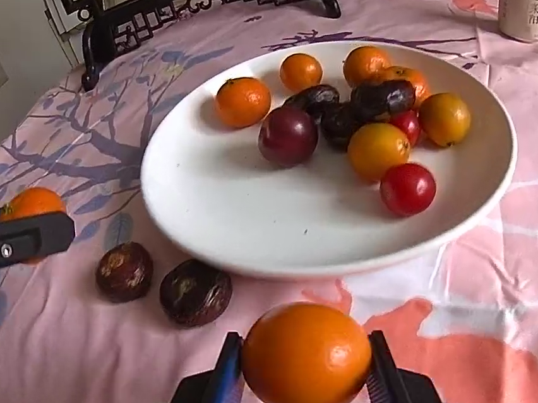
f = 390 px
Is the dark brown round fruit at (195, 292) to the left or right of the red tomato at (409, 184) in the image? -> left
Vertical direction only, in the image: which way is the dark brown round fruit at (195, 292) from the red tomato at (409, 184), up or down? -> down
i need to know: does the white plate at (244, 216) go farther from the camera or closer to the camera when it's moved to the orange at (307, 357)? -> closer
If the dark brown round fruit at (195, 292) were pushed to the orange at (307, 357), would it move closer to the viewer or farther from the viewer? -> closer
